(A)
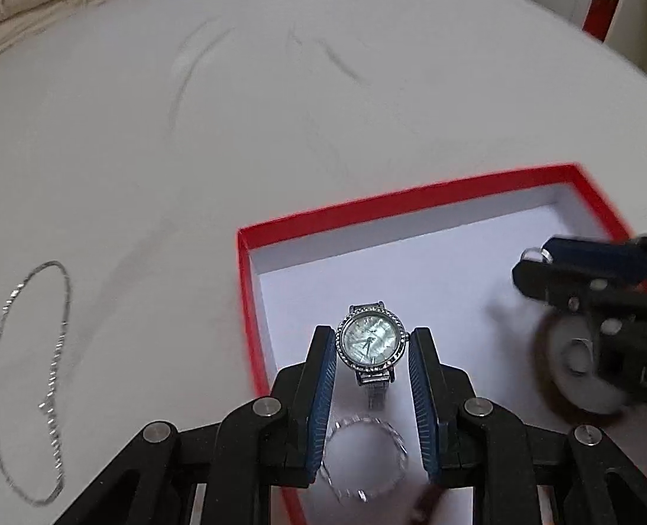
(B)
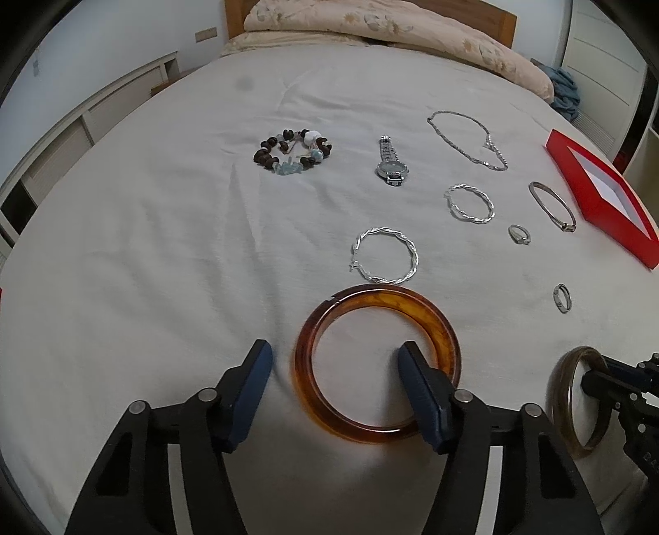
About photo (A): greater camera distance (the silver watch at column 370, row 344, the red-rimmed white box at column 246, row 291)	the red-rimmed white box
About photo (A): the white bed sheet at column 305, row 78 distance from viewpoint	31.4 centimetres
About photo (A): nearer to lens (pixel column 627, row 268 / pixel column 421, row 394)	pixel column 421, row 394
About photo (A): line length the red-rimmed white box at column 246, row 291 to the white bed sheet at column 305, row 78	24.4 centimetres
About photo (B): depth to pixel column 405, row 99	29.4 centimetres
